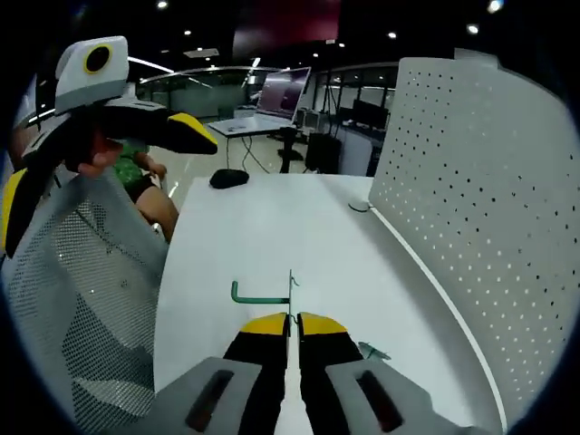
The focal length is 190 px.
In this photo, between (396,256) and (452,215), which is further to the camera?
(396,256)

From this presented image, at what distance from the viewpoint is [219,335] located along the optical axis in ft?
0.563

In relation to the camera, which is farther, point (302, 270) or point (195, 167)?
point (195, 167)

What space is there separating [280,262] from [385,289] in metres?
0.163

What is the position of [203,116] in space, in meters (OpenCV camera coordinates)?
(-2.717, -3.265, 4.676)

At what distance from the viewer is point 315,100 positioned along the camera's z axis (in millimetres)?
5088

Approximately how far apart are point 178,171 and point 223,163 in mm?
706

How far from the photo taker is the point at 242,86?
443.5 cm

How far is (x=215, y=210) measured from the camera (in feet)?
1.169

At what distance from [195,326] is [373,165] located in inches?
91.24

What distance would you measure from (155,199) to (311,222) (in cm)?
80.4

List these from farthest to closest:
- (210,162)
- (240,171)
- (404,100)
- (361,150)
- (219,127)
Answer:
1. (210,162)
2. (361,150)
3. (219,127)
4. (240,171)
5. (404,100)

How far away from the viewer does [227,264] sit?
0.840 feet

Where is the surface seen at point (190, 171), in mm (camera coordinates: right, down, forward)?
(-1469, -753, 2399)

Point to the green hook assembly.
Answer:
(263, 300)

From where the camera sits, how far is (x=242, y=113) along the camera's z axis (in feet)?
11.197

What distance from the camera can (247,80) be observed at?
14.162ft

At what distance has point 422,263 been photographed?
29.8 cm

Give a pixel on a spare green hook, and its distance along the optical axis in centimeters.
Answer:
(372,350), 16.4 centimeters
